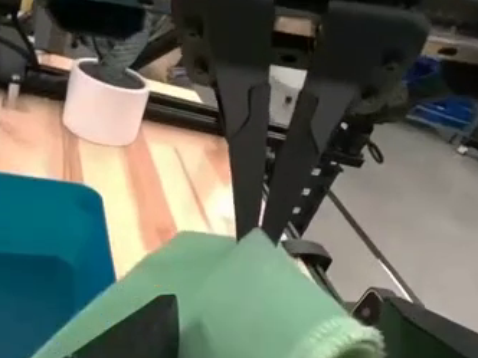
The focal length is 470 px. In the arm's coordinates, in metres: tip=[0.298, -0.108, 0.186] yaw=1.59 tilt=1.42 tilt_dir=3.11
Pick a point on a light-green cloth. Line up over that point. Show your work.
Light-green cloth: pixel (280, 357)
Going straight down, the gripper lands at: (286, 319)
Error right in the picture ≈ -0.005 m
Error up in the picture ≈ -0.020 m
Picture right, in the arm's axes = (cos(yaw), sin(yaw)) = (cos(1.59), sin(1.59)) = (-0.019, 1.000)
Picture up, in the arm's axes = (-sin(yaw), cos(yaw)) = (-1.000, -0.019)
Move = error right × picture right + error up × picture up = -0.005 × (-0.019, 1.000) + (-0.020) × (-1.000, -0.019) = (0.020, -0.005) m
New position = tip + move = (0.298, -0.108) + (0.020, -0.005) = (0.318, -0.113) m
Length of the move = √(0.020² + (-0.005)²) = 0.021 m
Lined up before moving (within 0.02 m)? 0.021 ≥ 0.02, so no
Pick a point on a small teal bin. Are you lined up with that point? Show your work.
Small teal bin: pixel (43, 256)
Going straight down, the gripper lands at: (286, 319)
Error right in the picture ≈ -0.121 m
Error up in the picture ≈ 0.237 m
Picture right, in the arm's axes = (cos(yaw), sin(yaw)) = (cos(1.59), sin(1.59)) = (-0.019, 1.000)
Picture up, in the arm's axes = (-sin(yaw), cos(yaw)) = (-1.000, -0.019)
Move = error right × picture right + error up × picture up = -0.121 × (-0.019, 1.000) + 0.237 × (-1.000, -0.019) = (-0.235, -0.126) m
New position = tip + move = (0.298, -0.108) + (-0.235, -0.126) = (0.063, -0.234) m
Length of the move = √((-0.235)² + (-0.126)²) = 0.267 m
Lined up (within 0.02 m)? 0.267 ≥ 0.02, so no
